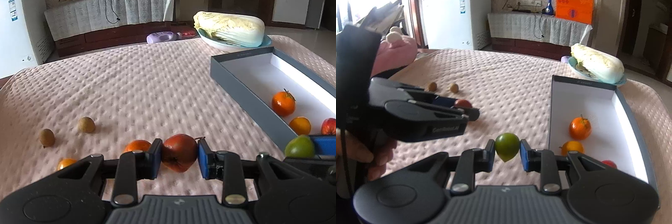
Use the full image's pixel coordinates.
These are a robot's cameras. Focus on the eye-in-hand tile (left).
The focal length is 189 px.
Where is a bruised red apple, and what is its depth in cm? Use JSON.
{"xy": [180, 156], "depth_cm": 13.4}
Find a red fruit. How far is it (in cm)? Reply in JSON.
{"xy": [330, 126], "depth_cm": 20.6}
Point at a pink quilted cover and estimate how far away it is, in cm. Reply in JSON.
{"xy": [130, 82], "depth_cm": 34.8}
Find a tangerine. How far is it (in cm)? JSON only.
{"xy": [283, 103], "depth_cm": 25.0}
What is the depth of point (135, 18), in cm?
157.3
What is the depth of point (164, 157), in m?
0.14
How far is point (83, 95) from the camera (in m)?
0.31
